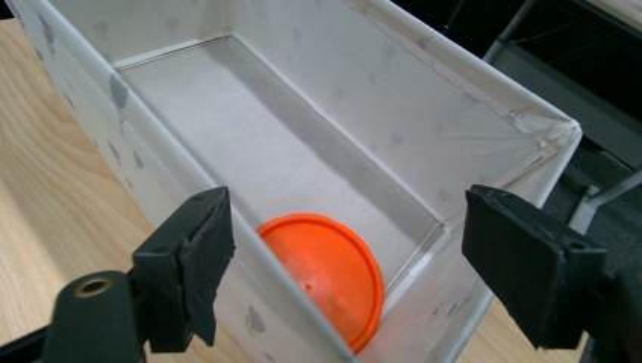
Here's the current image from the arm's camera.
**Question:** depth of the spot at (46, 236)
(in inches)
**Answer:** about 12.1 inches

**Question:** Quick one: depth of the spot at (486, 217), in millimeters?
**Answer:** about 87 millimeters

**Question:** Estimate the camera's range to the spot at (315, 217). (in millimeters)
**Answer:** about 373 millimeters

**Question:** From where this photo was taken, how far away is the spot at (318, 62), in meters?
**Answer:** about 0.443 meters

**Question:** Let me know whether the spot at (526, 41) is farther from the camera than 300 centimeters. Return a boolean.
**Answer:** false

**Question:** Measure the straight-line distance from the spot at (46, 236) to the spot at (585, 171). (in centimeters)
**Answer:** about 211.3 centimeters

